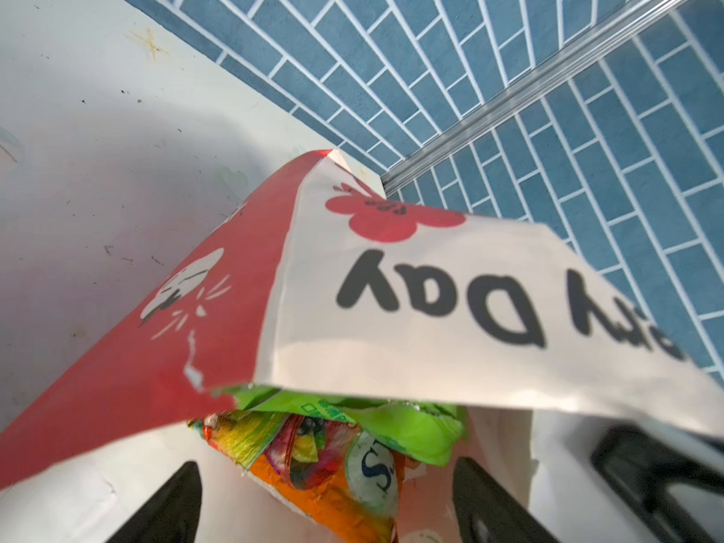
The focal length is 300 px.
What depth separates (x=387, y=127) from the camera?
1.905ft

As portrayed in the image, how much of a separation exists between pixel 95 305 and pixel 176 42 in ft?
0.900

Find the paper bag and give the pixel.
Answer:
[444, 306]

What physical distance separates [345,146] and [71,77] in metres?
0.422

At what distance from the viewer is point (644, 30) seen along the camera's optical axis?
0.545 metres

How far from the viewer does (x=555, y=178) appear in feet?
1.893

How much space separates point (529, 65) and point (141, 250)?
25.61 inches

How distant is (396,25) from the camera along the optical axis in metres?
0.419

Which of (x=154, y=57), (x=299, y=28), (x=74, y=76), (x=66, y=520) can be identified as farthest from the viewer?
(x=299, y=28)

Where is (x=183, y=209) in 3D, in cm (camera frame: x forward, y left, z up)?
(24.4, 15.1, 4.8)

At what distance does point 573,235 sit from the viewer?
553 millimetres

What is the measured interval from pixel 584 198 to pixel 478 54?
0.894 feet

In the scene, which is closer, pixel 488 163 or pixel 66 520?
pixel 66 520

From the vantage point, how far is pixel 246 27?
1.151ft

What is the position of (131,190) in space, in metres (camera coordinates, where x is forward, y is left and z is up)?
(0.213, 0.173, 0.056)

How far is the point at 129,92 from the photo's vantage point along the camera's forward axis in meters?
0.243

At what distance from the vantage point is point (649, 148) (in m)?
0.521

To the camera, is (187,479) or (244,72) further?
(244,72)
